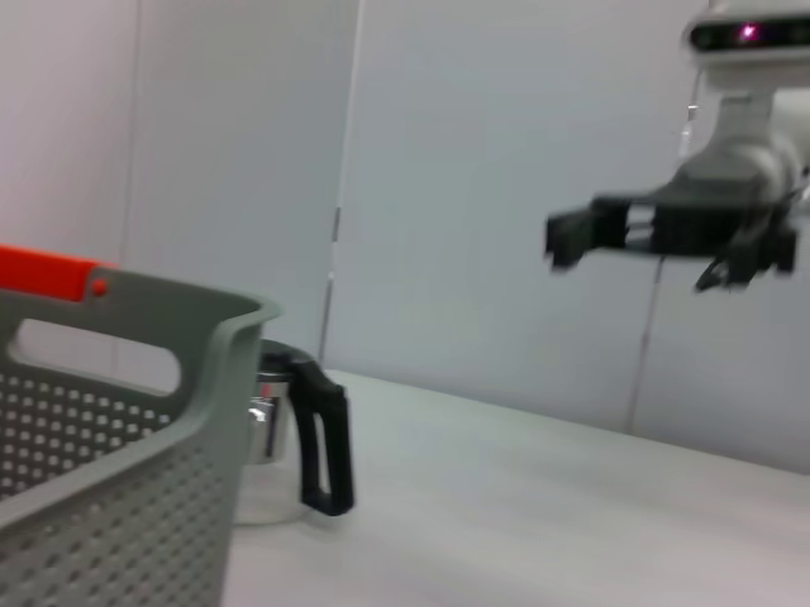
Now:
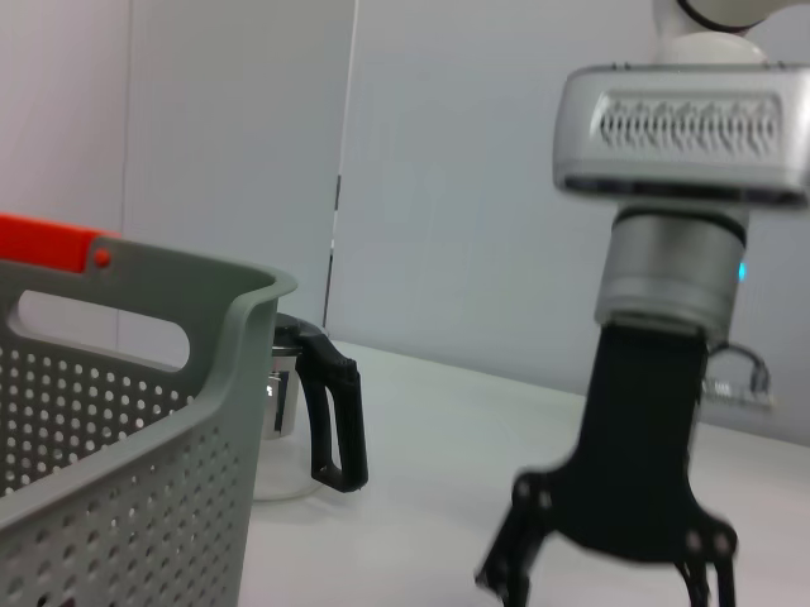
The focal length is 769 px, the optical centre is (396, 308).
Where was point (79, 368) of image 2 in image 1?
[74, 393]
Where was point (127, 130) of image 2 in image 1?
[128, 165]
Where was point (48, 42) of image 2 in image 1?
[53, 82]
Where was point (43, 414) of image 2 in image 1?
[39, 438]
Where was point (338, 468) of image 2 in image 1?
[327, 492]
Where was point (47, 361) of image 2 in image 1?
[44, 386]
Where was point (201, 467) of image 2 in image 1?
[183, 485]
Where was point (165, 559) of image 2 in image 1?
[145, 573]
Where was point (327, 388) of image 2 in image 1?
[317, 414]
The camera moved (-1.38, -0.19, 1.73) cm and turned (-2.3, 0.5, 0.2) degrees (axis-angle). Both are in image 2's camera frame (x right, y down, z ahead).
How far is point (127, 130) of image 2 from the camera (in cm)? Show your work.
Match in image 1: (128, 165)
Lens distortion: small
With the camera's turn undone = (128, 165) rotated by (2.3, -0.5, -0.2) degrees = (118, 133)
Parallax in x = 118 − 127 = -9 px, too small to triangulate
Estimated depth ≈ 58.6 cm
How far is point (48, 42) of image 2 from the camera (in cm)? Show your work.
Match in image 1: (53, 82)
Lens distortion: small
With the camera's turn undone = (53, 82) rotated by (2.3, -0.5, -0.2) degrees = (40, 48)
Parallax in x = 40 − 48 = -8 px, too small to triangulate
Estimated depth ≈ 50.2 cm
